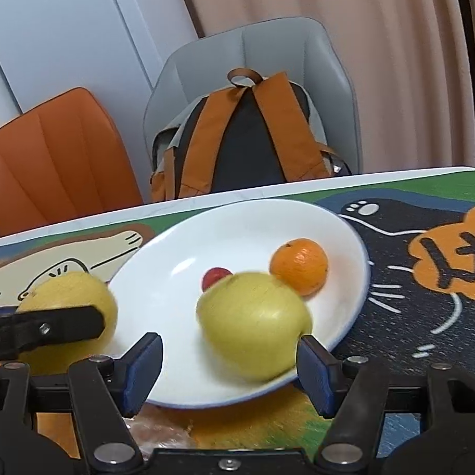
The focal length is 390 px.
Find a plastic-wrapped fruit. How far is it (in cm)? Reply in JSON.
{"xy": [254, 321], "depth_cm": 21.1}
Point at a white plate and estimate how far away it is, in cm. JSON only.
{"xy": [155, 289], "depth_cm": 33.3}
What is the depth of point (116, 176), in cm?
105.1
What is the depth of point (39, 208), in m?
1.096
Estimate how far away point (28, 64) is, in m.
1.017
